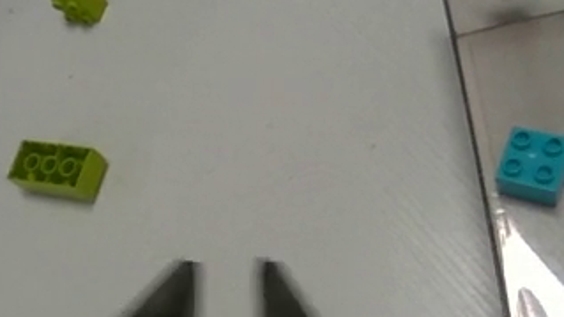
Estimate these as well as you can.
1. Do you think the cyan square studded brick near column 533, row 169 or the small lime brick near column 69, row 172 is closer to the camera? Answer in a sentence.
The cyan square studded brick is in front.
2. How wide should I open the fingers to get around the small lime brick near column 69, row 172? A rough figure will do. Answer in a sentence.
I'd say 0.04 metres.
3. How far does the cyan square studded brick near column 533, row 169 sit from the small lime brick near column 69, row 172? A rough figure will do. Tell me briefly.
About 0.30 metres.
